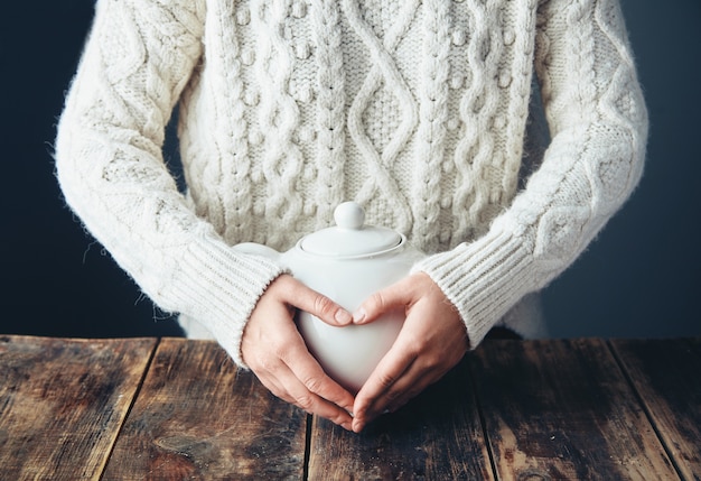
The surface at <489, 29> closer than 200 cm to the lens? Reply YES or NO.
YES
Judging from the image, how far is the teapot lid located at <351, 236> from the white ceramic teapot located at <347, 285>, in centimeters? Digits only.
5.3
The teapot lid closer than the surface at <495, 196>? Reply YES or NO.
YES
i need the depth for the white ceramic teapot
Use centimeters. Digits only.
106.0
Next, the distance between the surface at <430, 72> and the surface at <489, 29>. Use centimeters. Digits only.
7.4
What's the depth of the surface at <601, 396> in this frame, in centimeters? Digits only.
116.5
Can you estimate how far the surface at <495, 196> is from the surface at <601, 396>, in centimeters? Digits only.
25.9
